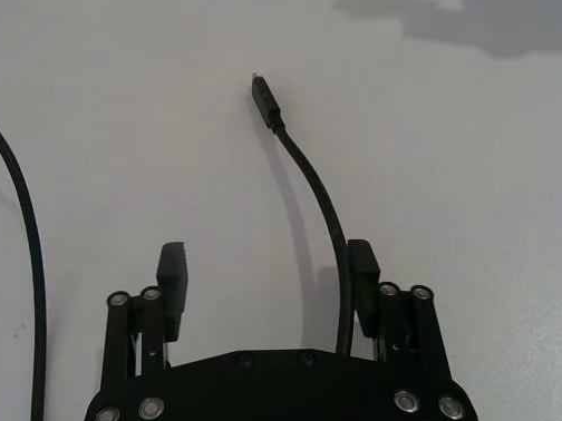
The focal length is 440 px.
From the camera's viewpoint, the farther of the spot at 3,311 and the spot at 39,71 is the spot at 39,71.
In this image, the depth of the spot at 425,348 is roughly 12.6 cm.
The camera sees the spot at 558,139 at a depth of 19.2 cm.
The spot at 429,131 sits 20.5 cm from the camera.
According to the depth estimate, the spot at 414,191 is 19.4 cm from the camera.
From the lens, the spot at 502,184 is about 18.8 cm away.
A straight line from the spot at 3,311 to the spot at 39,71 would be 16.3 cm long.
